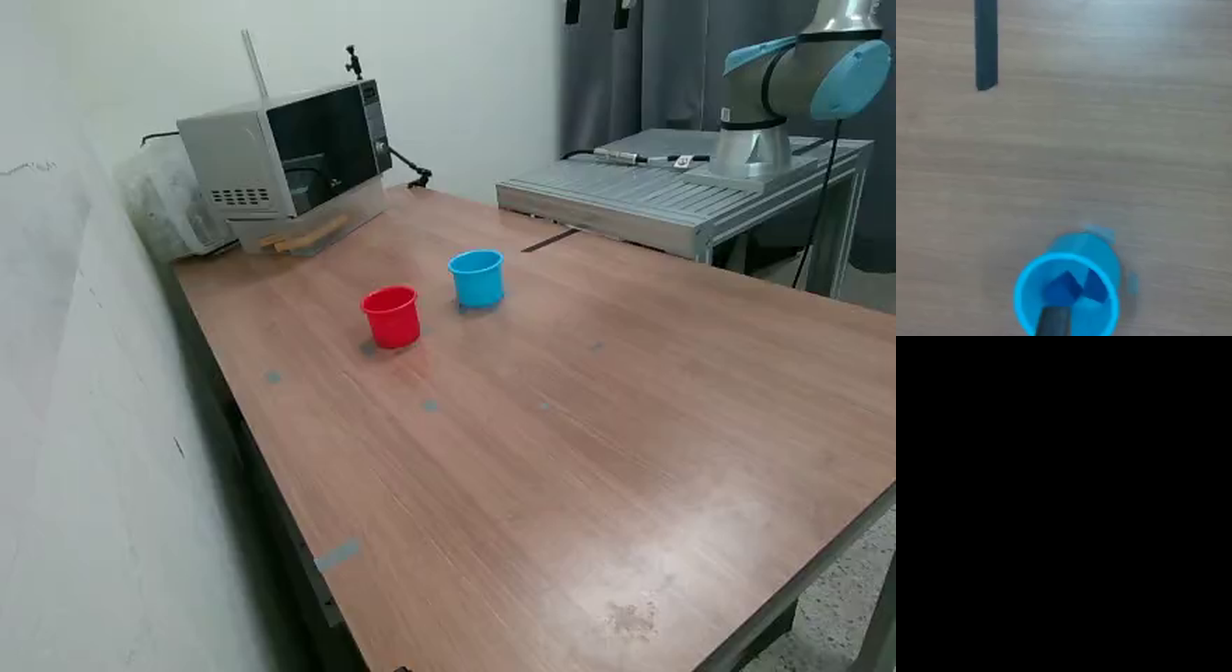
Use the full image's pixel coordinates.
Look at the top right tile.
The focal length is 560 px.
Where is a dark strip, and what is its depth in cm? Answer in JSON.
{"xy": [984, 6], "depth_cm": 55.7}
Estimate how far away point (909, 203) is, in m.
0.611
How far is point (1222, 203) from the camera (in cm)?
55.7
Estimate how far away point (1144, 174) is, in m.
0.564
